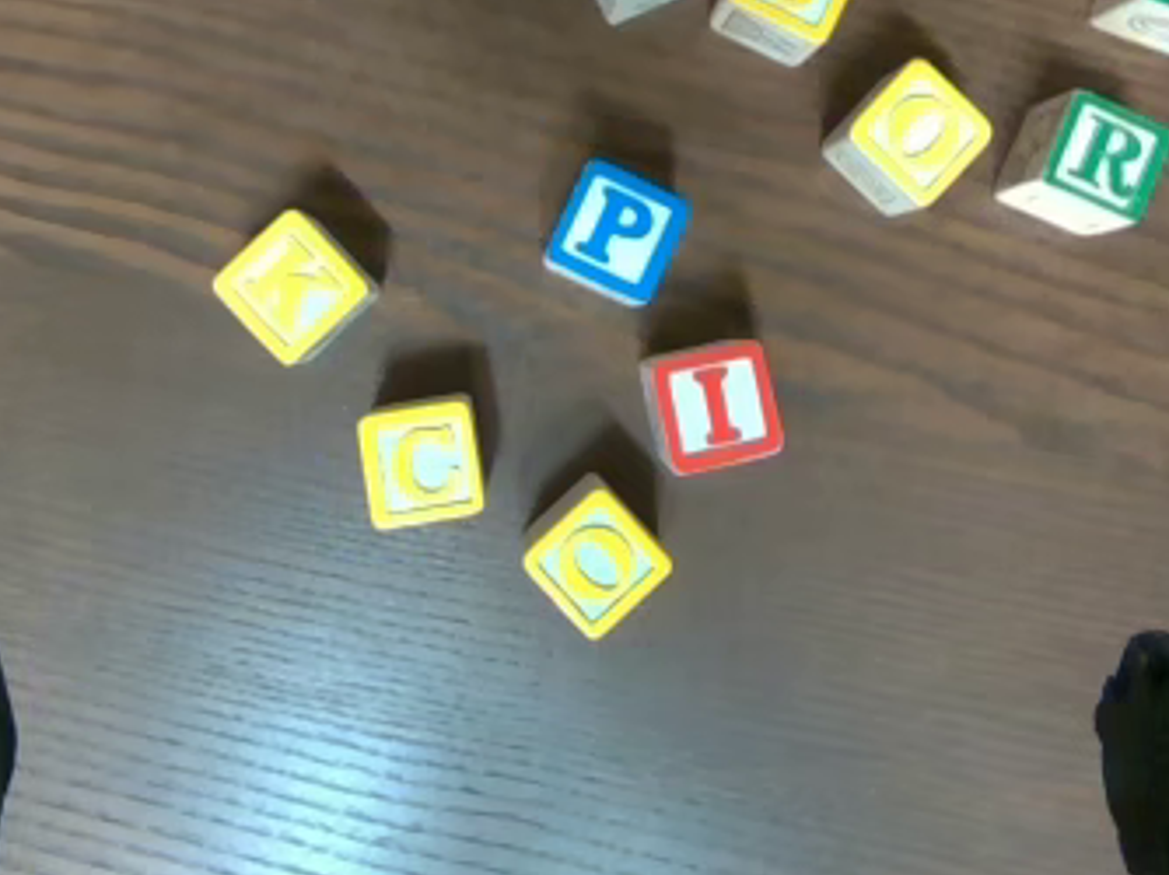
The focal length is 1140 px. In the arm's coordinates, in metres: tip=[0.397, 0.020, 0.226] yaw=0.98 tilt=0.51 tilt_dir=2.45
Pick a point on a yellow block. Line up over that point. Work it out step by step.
Yellow block: pixel (418, 439)
Where the gripper would land: (498, 458)
Offset right in the image ≈ -0.021 m
Offset up in the image ≈ 0.008 m
Image right, in the arm's axes = (cos(yaw), sin(yaw)) = (cos(0.98), sin(0.98)) = (0.557, 0.830)
Image up, in the arm's axes = (-sin(yaw), cos(yaw)) = (-0.830, 0.557)
Move = offset right × image right + offset up × image up = -0.021 × (0.557, 0.830) + 0.008 × (-0.830, 0.557) = (-0.018, -0.013) m
Target = tip + move = (0.397, 0.020) + (-0.018, -0.013) = (0.379, 0.007) m
Distance to move = √((-0.018)² + (-0.013)²) = 0.022 m
Lined up before moving (within 0.02 m)? 0.022 ≥ 0.02, so no
